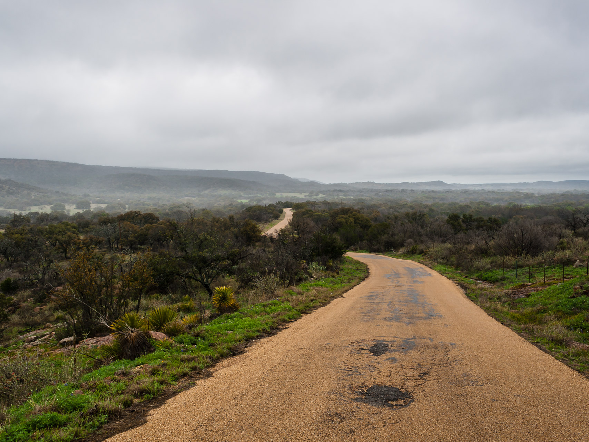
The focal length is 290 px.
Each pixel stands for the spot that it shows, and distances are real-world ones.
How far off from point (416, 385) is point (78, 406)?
201 inches

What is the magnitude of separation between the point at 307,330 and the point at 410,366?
302 cm

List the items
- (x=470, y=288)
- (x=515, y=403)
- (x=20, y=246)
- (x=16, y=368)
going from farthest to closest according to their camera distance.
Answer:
1. (x=20, y=246)
2. (x=470, y=288)
3. (x=16, y=368)
4. (x=515, y=403)

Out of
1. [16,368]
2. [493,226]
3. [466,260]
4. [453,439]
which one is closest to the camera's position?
[453,439]

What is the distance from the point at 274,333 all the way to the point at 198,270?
9057 mm

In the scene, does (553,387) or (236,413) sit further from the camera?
(553,387)

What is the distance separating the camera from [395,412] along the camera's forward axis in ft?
13.2

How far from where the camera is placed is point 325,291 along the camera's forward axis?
14.1 meters

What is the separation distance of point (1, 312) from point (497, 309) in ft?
70.7

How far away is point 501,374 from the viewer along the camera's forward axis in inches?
208

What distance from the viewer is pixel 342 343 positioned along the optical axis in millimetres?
6891

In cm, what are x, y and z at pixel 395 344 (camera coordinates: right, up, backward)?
(239, -292, -689)

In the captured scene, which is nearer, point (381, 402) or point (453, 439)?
point (453, 439)

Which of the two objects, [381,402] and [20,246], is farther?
[20,246]

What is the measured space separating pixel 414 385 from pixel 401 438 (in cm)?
145

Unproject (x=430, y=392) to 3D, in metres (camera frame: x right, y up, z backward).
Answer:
(2.13, -2.69, -4.56)

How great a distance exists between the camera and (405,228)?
45.1 meters

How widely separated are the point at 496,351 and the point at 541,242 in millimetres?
18631

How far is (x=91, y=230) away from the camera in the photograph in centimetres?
4214

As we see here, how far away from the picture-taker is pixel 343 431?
3.65 meters

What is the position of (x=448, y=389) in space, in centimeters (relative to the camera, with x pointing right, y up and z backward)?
(247, -270, -466)

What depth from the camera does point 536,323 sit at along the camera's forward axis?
907 cm

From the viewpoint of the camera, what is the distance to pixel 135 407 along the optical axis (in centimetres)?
429
